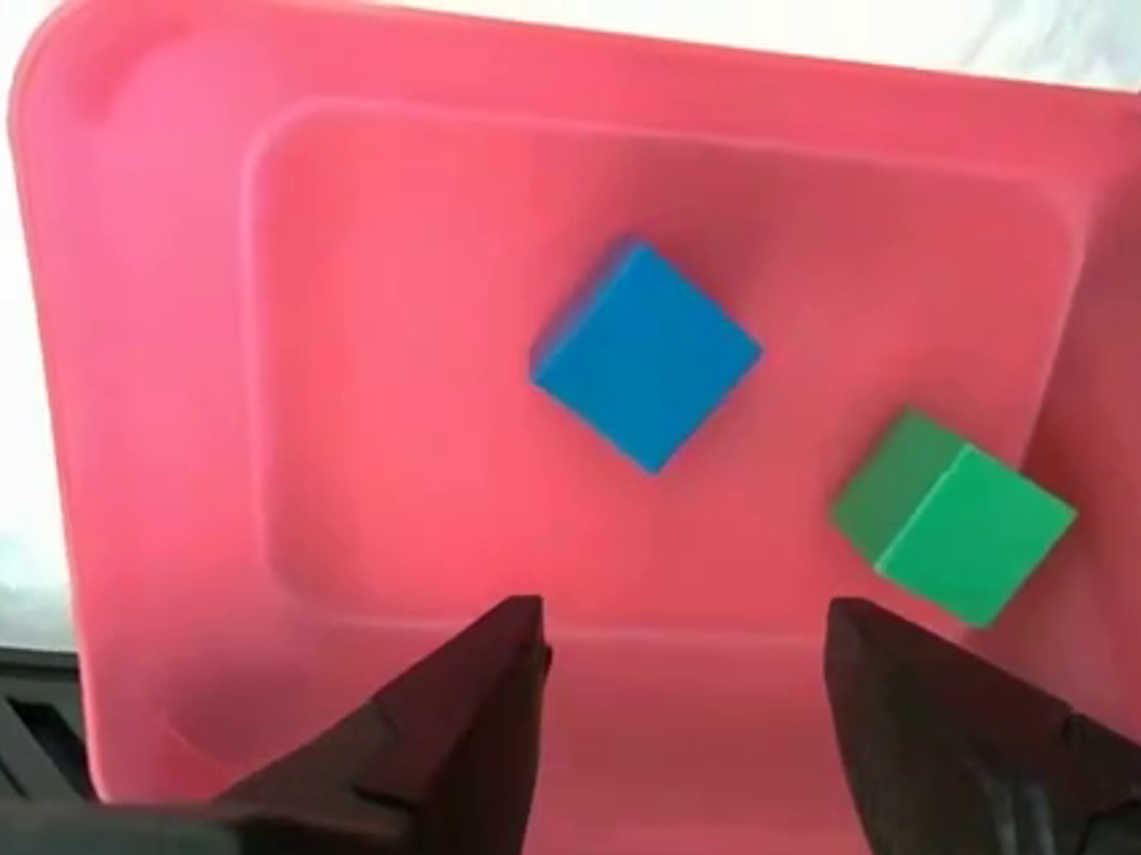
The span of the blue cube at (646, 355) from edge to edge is 3 cm.
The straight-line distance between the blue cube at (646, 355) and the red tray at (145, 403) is 8 cm.
